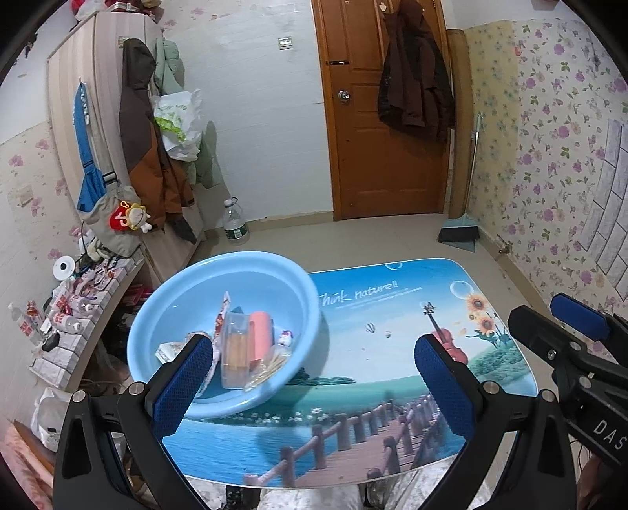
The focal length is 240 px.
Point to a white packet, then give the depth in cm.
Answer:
(168, 349), 26.3 cm

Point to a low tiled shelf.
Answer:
(79, 314)

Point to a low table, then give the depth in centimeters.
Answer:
[373,353], 30.7 centimeters

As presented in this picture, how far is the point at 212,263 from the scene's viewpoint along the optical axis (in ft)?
1.184

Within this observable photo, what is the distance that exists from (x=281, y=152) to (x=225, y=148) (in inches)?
14.71

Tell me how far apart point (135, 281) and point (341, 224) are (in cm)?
138.4

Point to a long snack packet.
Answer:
(223,314)

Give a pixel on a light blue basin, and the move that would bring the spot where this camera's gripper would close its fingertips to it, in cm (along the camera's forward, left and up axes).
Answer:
[236, 283], offset (23.8, 12.1, 0.9)

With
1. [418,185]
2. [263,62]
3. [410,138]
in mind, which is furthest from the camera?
[418,185]

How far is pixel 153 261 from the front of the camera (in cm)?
104.8

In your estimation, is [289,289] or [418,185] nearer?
[289,289]

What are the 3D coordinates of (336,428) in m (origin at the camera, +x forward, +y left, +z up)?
(0.229, -0.026, -0.183)

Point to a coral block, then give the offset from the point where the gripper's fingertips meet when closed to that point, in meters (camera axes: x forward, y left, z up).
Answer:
(261, 334), offset (0.185, 0.070, -0.057)

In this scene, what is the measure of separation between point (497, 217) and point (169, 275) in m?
1.996

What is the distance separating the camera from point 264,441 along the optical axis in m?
0.221

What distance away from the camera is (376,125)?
1.337 m

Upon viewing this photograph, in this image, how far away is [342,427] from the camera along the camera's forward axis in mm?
230

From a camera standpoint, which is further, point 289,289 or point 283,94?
point 283,94

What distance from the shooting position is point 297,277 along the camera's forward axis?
12.17 inches

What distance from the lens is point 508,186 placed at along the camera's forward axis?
100.5cm

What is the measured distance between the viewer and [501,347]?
268 mm

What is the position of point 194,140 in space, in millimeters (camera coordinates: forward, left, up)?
(932, 564, 600)

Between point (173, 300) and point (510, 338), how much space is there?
53.2 cm
